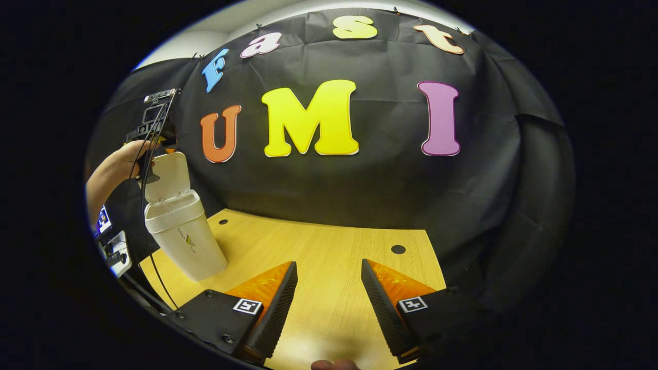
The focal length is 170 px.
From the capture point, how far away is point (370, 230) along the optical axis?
0.67 m

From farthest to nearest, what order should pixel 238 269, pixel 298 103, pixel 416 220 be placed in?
pixel 416 220
pixel 298 103
pixel 238 269

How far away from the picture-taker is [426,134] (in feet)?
1.41

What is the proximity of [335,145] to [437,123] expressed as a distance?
356mm

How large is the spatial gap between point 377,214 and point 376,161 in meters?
0.25

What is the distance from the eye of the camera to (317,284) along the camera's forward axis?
0.40m

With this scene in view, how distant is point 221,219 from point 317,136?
27.21 inches

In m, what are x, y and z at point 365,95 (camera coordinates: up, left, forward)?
(0.340, -0.114, 0.435)

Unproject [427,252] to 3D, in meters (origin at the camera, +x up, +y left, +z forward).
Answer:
(-0.261, -0.364, 0.489)

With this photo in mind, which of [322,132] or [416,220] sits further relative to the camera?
[416,220]

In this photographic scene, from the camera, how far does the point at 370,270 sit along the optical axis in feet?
0.39

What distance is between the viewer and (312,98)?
48.0 cm

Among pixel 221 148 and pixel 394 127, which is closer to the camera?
pixel 394 127

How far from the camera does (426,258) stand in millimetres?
459

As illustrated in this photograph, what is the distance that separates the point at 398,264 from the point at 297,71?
2.811ft

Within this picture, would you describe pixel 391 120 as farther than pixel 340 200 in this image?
No

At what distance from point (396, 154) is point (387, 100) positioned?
203 millimetres

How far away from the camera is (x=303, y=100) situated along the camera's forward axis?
0.49 meters

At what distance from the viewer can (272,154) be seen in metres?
0.59

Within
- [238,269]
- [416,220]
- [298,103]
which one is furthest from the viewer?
[416,220]

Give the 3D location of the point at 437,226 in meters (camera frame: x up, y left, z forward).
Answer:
(-0.180, -0.462, 0.579)

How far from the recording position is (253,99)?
52.6 centimetres

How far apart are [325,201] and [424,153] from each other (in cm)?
41.3
